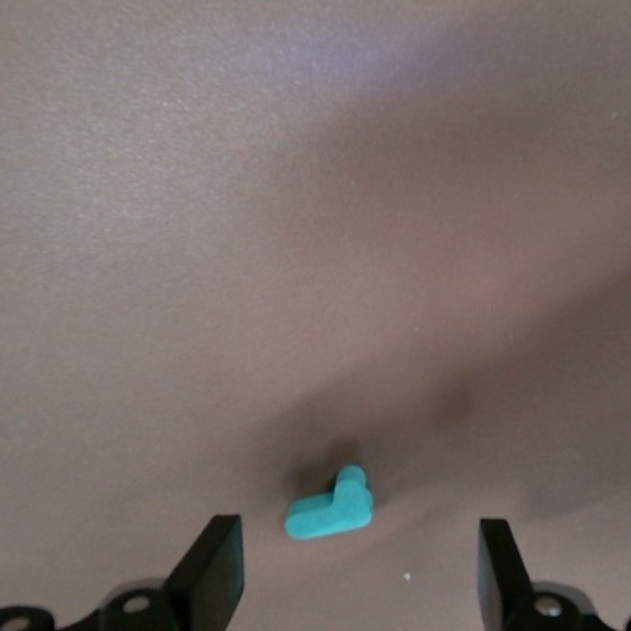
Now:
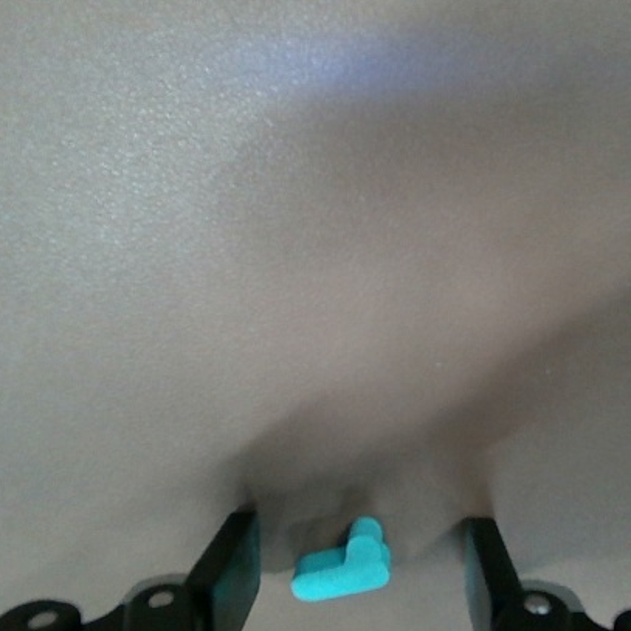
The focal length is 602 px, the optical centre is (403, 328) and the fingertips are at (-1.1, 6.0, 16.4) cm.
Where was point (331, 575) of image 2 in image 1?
[320, 516]
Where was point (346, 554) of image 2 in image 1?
[334, 497]
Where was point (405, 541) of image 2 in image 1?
[386, 486]
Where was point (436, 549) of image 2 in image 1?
[415, 495]
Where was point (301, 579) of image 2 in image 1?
[294, 519]
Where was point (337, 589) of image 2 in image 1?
[325, 528]
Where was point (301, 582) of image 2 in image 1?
[293, 522]
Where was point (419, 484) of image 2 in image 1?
[399, 436]
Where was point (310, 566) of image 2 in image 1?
[302, 508]
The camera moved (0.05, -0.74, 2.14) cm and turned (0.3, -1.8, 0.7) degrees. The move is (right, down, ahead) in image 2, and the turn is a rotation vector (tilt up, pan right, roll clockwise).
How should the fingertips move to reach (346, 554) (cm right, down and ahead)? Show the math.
In image 1: (334, 497)
Lens distortion: small
Corrected for the turn = (334, 497) rotated by (-0.3, 1.8, -0.7) degrees = (355, 501)
Shift in y = 501 - 554 = -53 px
Pixels from centre = 501 - 328 = 173 px
Depth = (focal length * move down - pixels from centre * move ahead) / shift = (602 * (-0.74) - 173 * 2.14) / (-53) = (-445.48 - 370.22) / (-53) = -815.7 / (-53) = 15.4 cm
Right of the camera = (x - centre x) * depth / focal length = (346 - 403) * 15.4 / 602 = -1.5 cm
Down from the camera = (y - centre y) * depth / focal length = (554 - 328) * 15.4 / 602 = 5.8 cm
Offset = (right, down, depth) - fingertips = (-1.5, 5.8, 15.4) - (-1.1, 6.0, 16.4) = (-0.4, -0.2, -1.0) cm
Is that point where the fingertips would close? yes
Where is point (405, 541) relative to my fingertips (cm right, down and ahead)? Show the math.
In image 1: (386, 486)
Lens distortion: small
Corrected for the turn = (386, 486) rotated by (-0.3, 1.8, -0.7) degrees = (407, 489)
Shift in y = 489 - 541 = -52 px
Pixels from centre = 489 - 328 = 161 px
Depth = (focal length * move down - pixels from centre * move ahead) / shift = (602 * (-0.74) - 161 * 2.14) / (-52) = (-445.48 - 344.54) / (-52) = -790.02 / (-52) = 15.2 cm
Right of the camera = (x - centre x) * depth / focal length = (405 - 403) * 15.2 / 602 = 0.1 cm
Down from the camera = (y - centre y) * depth / focal length = (541 - 328) * 15.2 / 602 = 5.4 cm
Offset = (right, down, depth) - fingertips = (0.1, 5.4, 15.2) - (-1.1, 6.0, 16.4) = (1.2, -0.6, -1.2) cm
Is that point where the fingertips would close? yes
